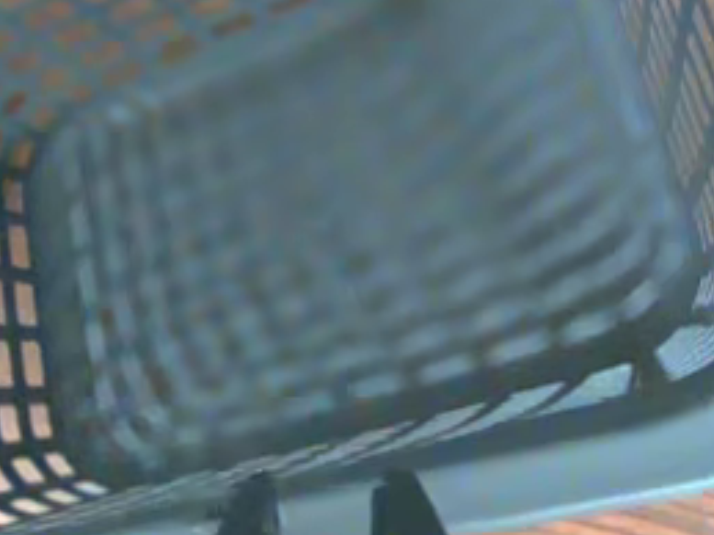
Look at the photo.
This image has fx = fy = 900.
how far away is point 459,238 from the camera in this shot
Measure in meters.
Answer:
0.460 m
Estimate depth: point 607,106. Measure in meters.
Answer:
0.442 m
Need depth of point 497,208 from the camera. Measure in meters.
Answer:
0.455 m
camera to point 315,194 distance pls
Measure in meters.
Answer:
0.491 m
